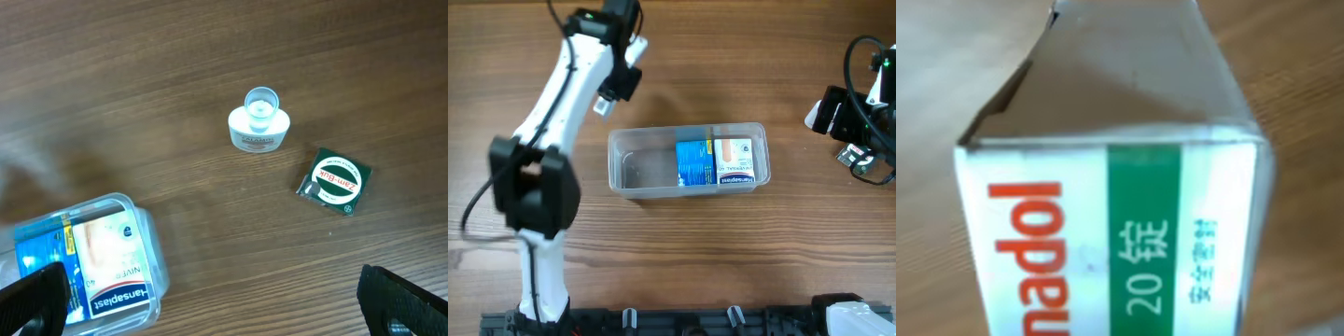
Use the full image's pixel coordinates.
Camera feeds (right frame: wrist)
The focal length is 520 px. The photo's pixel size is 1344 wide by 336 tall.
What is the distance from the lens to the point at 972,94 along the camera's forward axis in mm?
210

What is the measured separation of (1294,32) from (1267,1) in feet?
0.047

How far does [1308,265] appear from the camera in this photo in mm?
207

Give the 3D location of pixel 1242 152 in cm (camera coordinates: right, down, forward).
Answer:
(1.1, -0.1, 4.4)

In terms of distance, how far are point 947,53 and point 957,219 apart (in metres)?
0.073

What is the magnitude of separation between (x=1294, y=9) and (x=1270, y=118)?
1.57 inches

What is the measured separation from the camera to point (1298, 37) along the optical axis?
18.0 cm

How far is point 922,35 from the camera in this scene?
206mm

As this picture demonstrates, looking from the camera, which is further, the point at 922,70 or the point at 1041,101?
the point at 922,70

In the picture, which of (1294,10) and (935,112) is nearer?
(1294,10)

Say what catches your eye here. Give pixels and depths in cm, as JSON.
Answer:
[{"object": "Panadol box", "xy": [1115, 280], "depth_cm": 5.1}]

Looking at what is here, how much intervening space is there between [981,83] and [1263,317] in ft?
0.498

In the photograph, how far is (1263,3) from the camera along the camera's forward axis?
17.9 centimetres

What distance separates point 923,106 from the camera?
8.51 inches

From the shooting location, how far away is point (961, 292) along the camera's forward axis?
0.800ft

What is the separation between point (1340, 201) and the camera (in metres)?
0.196

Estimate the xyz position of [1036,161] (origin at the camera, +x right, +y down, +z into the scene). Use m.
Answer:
(-0.007, -0.001, 0.046)

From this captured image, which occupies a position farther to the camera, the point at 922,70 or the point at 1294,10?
the point at 922,70
